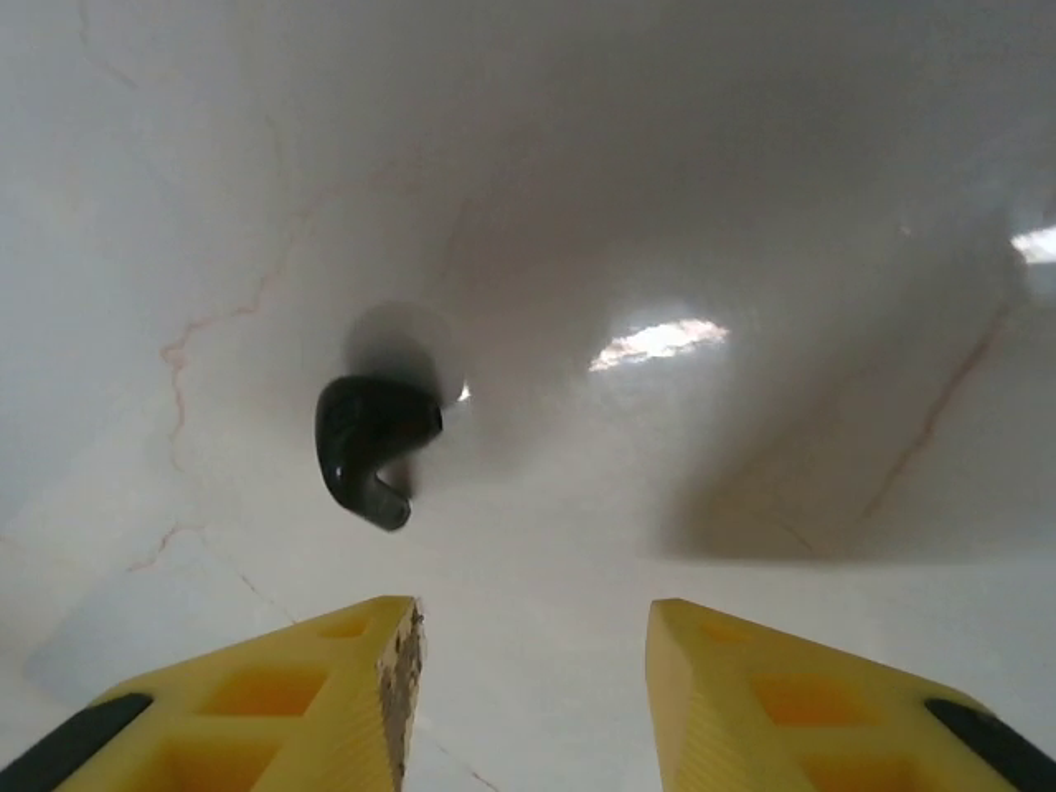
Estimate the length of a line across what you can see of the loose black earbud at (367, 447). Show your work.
True size ~ 2.0 cm
Edge pixels: (345, 508), (393, 378)
Size in the image = sqrt((393 - 345)**2 + (508 - 378)**2) = 139 px
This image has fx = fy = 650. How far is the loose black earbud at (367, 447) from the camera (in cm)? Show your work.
Depth = focal length * true size / size in the image = 650 * 2.0 / 139 = 9.4 cm
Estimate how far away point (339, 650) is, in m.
0.07
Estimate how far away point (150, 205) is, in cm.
8.2
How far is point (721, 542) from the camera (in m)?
0.09
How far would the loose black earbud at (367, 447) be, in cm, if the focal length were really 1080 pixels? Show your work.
Depth = focal length * true size / size in the image = 1080 * 2.0 / 139 = 15.5 cm
